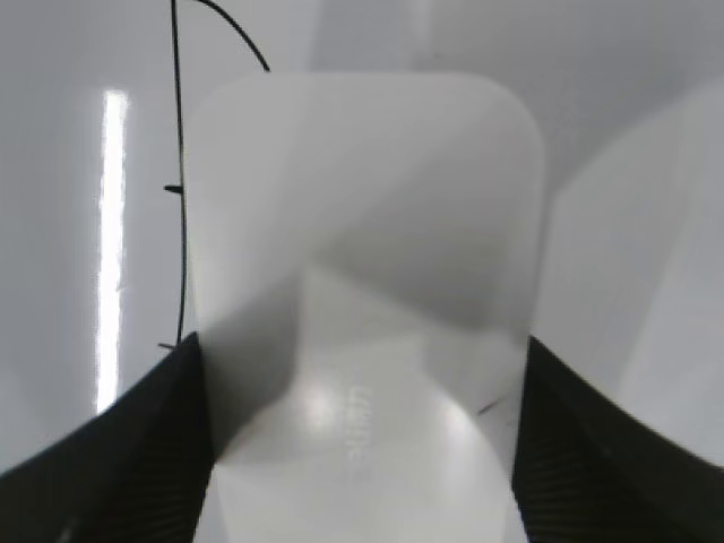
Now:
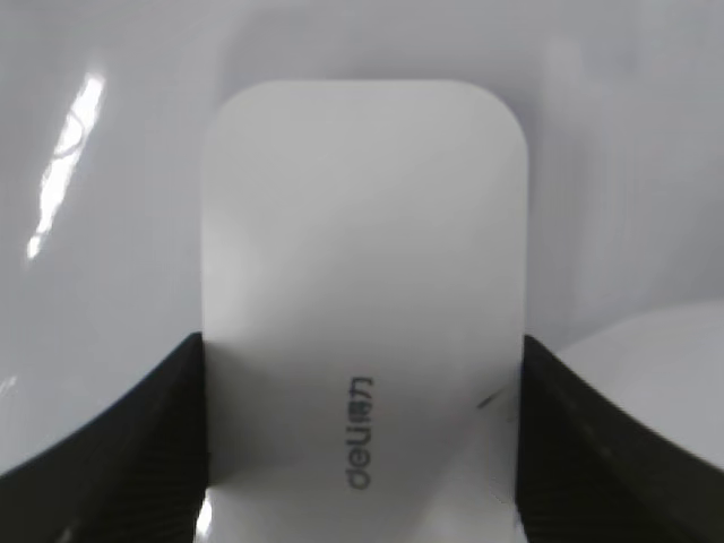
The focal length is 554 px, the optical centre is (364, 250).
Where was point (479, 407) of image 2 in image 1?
moved
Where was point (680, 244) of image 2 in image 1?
out of view
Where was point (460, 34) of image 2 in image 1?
out of view
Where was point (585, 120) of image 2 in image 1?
out of view
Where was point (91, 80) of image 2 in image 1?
out of view
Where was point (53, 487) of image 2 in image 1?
on the gripper
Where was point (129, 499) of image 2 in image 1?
on the gripper
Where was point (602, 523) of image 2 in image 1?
on the gripper
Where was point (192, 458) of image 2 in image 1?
on the gripper
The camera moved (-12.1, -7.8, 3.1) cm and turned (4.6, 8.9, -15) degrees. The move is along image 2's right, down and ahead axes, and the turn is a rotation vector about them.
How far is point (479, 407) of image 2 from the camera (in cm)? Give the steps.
In image 1: it moved, so can't triangulate
Depth ≈ 10.5 cm
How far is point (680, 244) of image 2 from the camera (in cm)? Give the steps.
In image 1: out of view, so can't triangulate
Depth ≈ 12.5 cm
